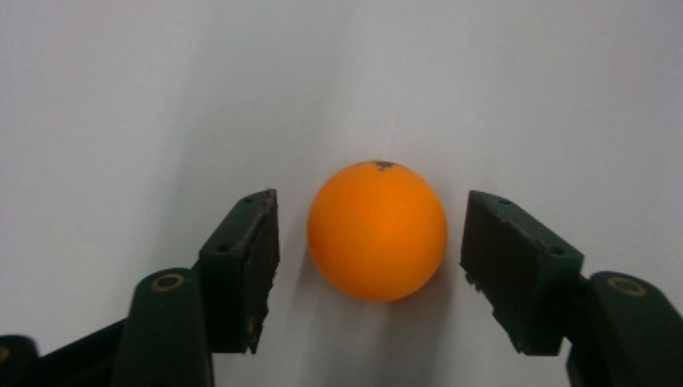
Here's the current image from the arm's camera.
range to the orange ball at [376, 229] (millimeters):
91
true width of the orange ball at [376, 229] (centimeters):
3.9
